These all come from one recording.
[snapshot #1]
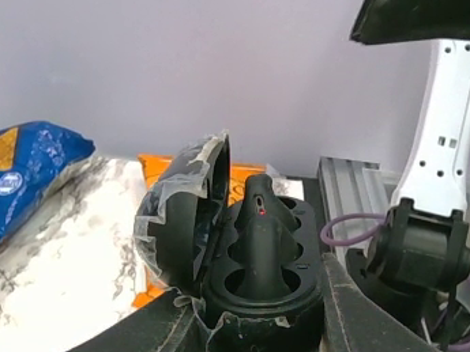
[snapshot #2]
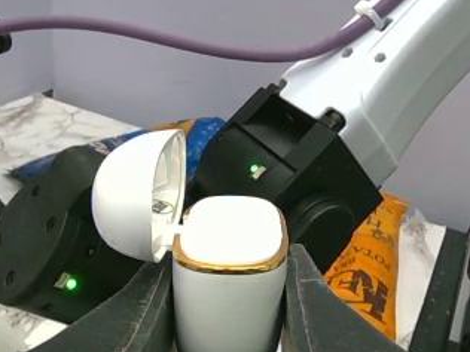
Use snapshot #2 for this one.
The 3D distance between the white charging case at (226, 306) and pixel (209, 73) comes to 83.1cm.
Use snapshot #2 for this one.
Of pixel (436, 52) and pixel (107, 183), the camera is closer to pixel (107, 183).
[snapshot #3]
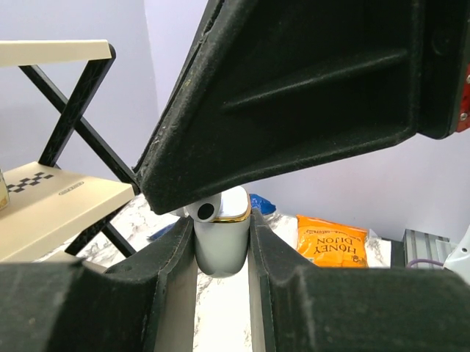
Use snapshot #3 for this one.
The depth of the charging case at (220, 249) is 10.8cm.
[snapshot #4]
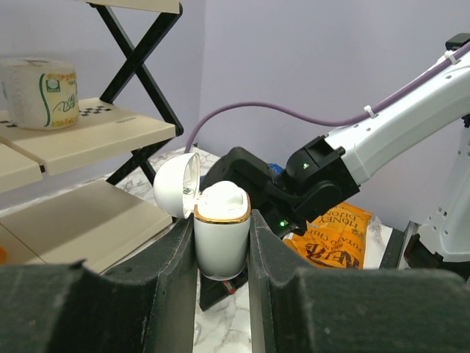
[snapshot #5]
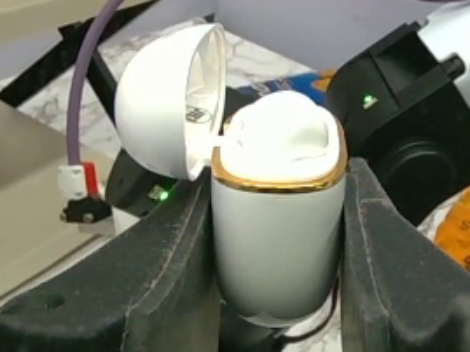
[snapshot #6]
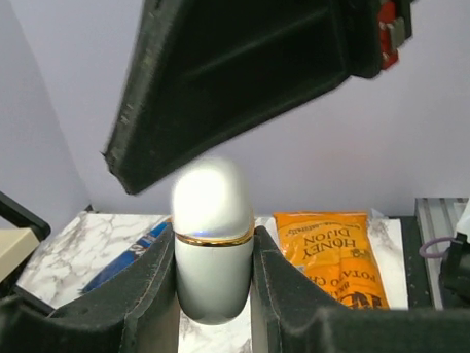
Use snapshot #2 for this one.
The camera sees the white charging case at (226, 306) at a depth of 10.5cm.
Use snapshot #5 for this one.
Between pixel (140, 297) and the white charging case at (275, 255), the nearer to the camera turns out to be pixel (140, 297).
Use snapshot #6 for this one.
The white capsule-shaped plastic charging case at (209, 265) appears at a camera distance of 10.5cm.
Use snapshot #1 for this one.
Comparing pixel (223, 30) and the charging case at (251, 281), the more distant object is pixel (223, 30).
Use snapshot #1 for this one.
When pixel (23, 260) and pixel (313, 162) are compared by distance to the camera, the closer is pixel (23, 260).
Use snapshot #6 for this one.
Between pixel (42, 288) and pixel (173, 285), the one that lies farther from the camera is pixel (42, 288).
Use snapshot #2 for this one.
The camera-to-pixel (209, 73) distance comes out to 91.5cm.
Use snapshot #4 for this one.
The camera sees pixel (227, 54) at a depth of 90.4cm.
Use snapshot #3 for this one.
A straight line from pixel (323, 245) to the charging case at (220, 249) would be 55.2cm long.
